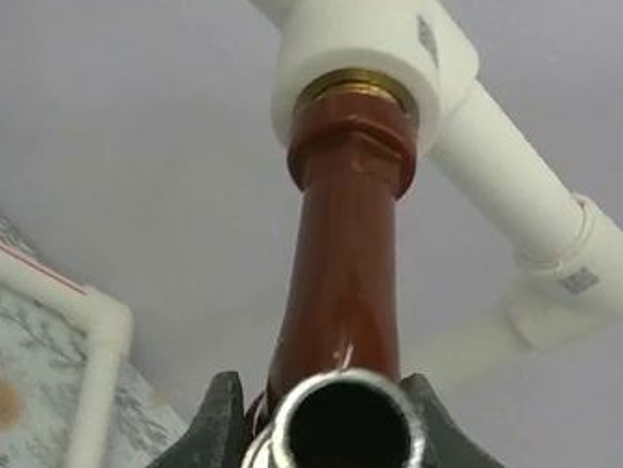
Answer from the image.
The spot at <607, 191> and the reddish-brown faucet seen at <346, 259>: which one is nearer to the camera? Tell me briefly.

The reddish-brown faucet seen at <346, 259>, it seems.

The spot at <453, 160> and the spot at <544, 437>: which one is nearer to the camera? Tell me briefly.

The spot at <453, 160>, it seems.

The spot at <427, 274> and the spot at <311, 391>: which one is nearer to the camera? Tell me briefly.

The spot at <311, 391>, it seems.

